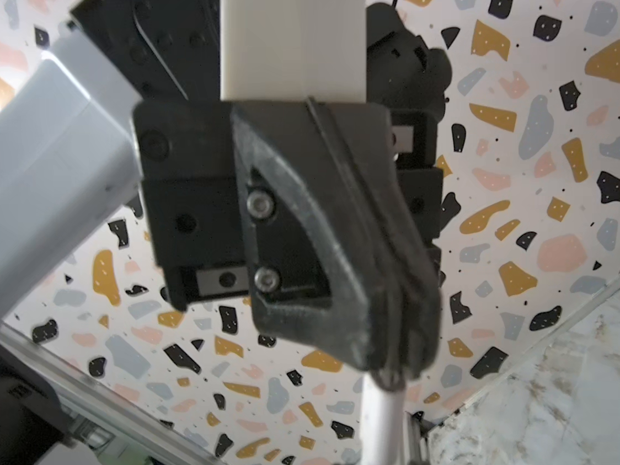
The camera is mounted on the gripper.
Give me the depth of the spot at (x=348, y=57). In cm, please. 11.3
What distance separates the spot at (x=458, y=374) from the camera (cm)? 50.3
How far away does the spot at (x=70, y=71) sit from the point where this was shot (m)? 0.183
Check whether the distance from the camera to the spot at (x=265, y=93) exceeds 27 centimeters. No
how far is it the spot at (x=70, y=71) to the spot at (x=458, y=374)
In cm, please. 51.7
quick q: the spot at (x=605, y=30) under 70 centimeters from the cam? Yes
